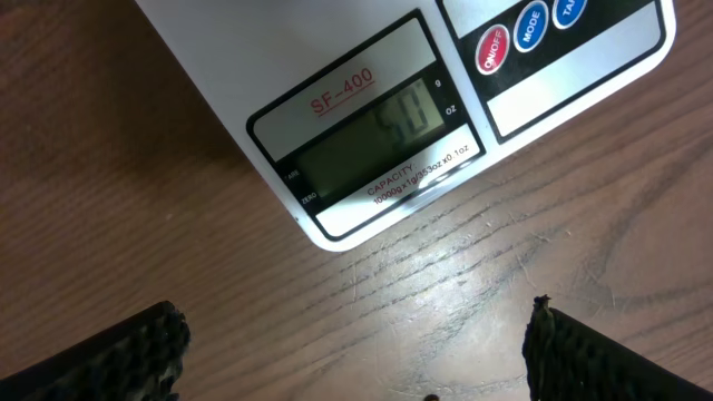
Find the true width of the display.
0.021 meters

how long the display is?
0.052 meters

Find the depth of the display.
0.128 meters

